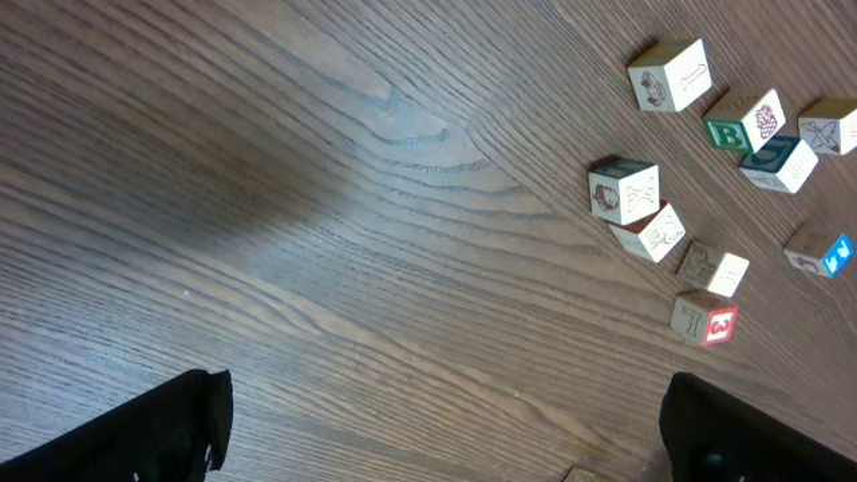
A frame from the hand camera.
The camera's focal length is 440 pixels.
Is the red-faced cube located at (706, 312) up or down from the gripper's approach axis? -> Down.
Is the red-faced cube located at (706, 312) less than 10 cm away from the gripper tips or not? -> No.
